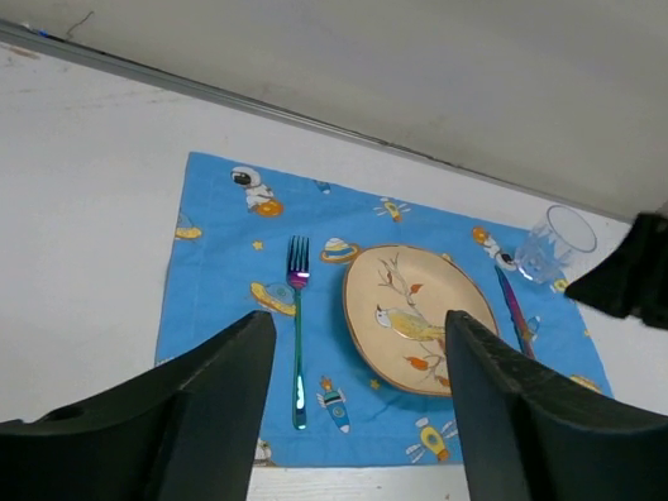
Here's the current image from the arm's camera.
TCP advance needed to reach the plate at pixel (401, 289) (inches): 10.4
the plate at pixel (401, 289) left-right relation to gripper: right
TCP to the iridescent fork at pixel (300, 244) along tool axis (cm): 29.1
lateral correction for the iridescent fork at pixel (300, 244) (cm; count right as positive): -7.8
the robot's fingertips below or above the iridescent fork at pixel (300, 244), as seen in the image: below
